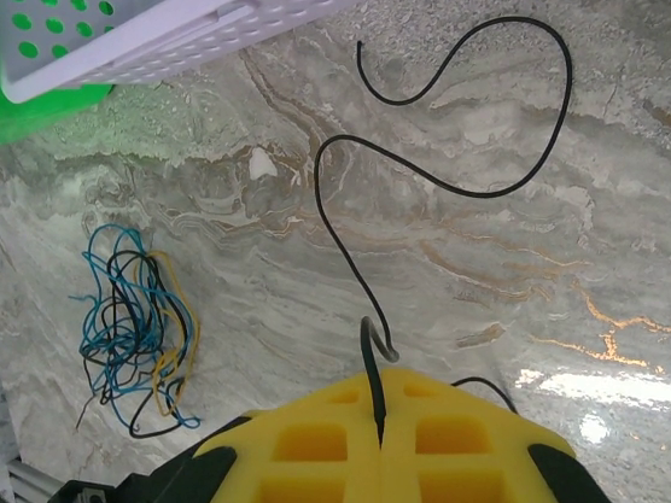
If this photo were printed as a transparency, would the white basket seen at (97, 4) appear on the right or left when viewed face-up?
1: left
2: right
1
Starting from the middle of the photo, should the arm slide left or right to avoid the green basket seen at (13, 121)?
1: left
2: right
2
